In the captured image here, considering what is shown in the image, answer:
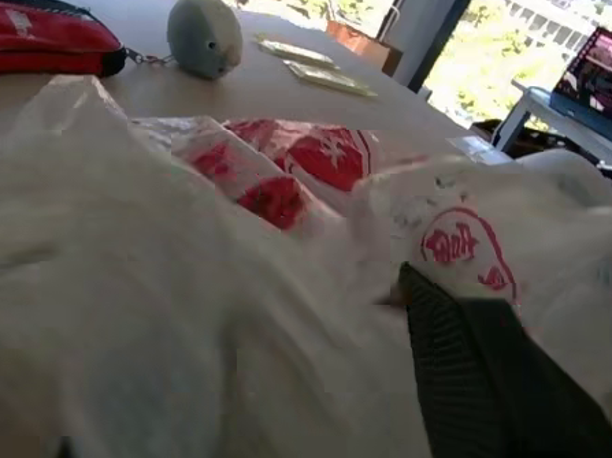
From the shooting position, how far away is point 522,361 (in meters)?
0.07

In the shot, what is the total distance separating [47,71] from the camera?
0.39 m

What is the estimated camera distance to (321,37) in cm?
84.3

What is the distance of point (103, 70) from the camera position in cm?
42.7

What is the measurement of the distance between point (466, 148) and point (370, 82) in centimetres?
16.1

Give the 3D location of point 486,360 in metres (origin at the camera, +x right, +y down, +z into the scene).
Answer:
(0.024, 0.017, 0.073)

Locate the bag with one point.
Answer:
(163, 320)

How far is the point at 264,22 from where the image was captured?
2.576ft

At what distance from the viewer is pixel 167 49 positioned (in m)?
0.52

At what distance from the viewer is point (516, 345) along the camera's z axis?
7.5cm

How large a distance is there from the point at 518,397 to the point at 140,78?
0.44 metres

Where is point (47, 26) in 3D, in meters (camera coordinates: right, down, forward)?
(-0.204, -0.160, 0.414)

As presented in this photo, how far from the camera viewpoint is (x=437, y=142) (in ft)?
2.18
